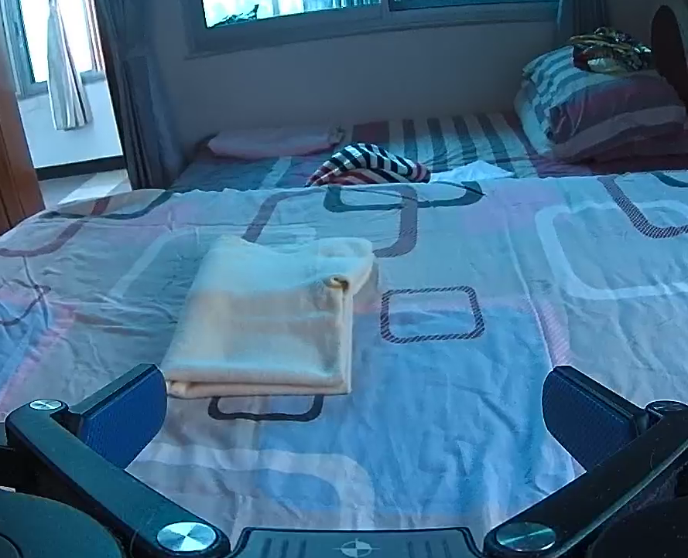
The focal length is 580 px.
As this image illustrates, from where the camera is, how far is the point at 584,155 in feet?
5.426

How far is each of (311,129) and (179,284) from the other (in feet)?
5.257

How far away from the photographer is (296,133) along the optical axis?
7.088 ft

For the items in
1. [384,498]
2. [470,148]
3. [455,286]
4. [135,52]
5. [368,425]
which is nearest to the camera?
[384,498]

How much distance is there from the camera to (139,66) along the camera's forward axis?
2229mm

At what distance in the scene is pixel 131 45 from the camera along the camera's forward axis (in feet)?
7.170

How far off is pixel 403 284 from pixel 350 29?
1.864 meters

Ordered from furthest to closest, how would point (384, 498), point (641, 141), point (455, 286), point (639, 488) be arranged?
point (641, 141), point (455, 286), point (384, 498), point (639, 488)

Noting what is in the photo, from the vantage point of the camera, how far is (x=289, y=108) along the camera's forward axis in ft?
7.782

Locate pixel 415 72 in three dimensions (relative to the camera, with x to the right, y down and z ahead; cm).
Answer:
(29.4, -85.2, 226.9)

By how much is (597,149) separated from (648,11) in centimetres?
93.5

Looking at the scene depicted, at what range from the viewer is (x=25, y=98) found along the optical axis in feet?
13.104

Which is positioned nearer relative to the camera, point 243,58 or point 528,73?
point 528,73

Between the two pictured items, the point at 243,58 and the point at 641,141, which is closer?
the point at 641,141

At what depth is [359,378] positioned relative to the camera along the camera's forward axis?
1.742 feet

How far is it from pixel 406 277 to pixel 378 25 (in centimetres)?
184.3

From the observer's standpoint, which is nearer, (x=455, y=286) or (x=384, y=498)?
(x=384, y=498)

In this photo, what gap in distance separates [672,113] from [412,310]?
4.634 ft

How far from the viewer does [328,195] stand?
94.4cm

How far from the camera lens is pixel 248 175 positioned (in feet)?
6.424

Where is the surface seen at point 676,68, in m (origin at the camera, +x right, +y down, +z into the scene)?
(1.276, -0.786, 1.843)

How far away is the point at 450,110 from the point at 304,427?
2080mm

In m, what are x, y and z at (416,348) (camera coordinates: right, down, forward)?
(0.071, 0.068, 0.562)
